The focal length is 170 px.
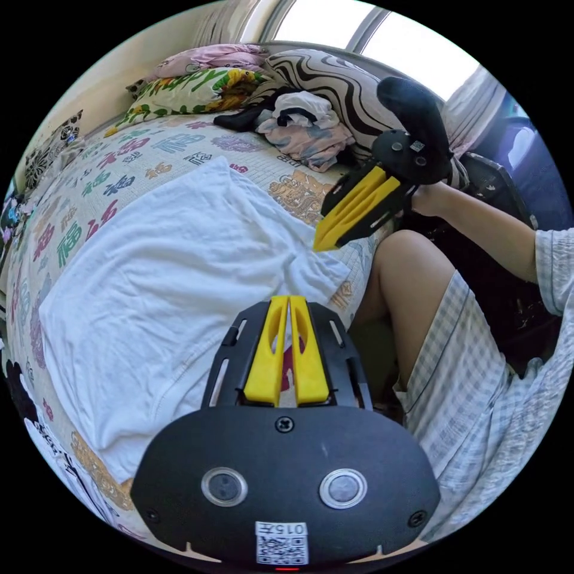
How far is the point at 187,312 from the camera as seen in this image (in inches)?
7.56

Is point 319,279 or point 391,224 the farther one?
point 391,224

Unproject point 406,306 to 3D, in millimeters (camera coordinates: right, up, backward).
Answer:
(221, -25, -271)

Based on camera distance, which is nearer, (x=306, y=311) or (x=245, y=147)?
(x=306, y=311)

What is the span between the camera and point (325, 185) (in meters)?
0.376

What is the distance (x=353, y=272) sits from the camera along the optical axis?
315 mm

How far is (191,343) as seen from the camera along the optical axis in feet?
0.598

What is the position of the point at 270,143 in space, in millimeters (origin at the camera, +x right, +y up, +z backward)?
(-61, 476, -407)

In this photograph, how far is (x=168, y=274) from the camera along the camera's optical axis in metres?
0.199

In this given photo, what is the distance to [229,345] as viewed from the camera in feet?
0.266

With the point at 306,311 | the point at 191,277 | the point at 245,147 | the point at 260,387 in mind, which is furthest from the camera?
the point at 245,147

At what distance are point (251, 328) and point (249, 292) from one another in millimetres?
132

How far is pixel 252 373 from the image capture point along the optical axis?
0.226 ft

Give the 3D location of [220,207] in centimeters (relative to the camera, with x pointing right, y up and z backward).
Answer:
(-12.0, 15.0, -25.6)

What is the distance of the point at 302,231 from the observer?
0.288m

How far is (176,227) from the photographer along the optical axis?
224 mm

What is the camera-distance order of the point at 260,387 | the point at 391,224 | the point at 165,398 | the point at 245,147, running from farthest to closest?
1. the point at 391,224
2. the point at 245,147
3. the point at 165,398
4. the point at 260,387

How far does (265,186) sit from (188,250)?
21.2 cm

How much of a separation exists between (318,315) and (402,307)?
269 millimetres

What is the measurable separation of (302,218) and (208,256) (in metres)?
0.187

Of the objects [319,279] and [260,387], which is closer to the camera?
[260,387]

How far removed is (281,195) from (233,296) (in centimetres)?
23.8

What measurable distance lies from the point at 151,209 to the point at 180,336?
9.63 inches
